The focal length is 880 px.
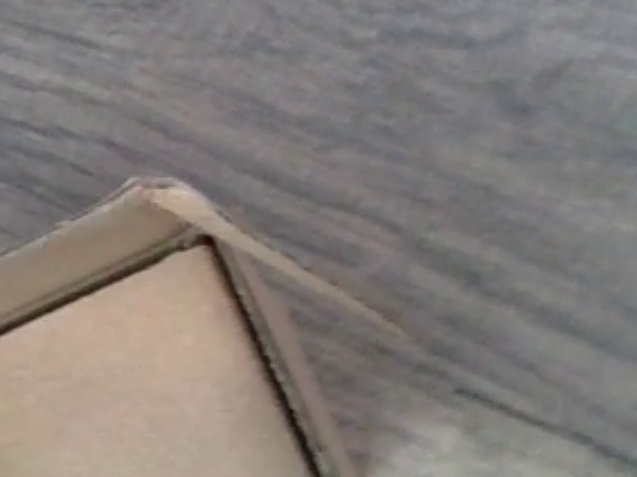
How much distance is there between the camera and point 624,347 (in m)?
0.226

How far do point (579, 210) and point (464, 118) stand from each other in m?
0.038

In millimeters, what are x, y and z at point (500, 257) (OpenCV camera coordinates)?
(45, 5, 234)

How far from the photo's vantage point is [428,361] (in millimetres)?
229

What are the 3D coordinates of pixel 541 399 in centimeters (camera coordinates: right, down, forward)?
(5.3, 3.9, 22.4)

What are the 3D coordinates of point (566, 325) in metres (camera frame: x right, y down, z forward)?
(0.060, 0.021, 0.229)

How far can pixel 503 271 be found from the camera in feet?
0.766

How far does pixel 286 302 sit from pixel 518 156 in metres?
0.072

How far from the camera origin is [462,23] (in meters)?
0.253

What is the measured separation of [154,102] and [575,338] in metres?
0.130

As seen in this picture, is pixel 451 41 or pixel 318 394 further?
pixel 451 41

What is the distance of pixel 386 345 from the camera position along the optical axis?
231 mm

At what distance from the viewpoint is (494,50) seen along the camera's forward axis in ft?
0.820

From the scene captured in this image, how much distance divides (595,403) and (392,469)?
5.0 cm

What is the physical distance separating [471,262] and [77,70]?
0.419 feet

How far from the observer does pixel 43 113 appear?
256 millimetres

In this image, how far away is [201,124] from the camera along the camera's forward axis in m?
0.251

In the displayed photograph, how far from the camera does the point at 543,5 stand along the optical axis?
25.2 cm

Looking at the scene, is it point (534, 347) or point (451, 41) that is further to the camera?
point (451, 41)

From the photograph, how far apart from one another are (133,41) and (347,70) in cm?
6.5

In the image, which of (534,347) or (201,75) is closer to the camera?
(534,347)
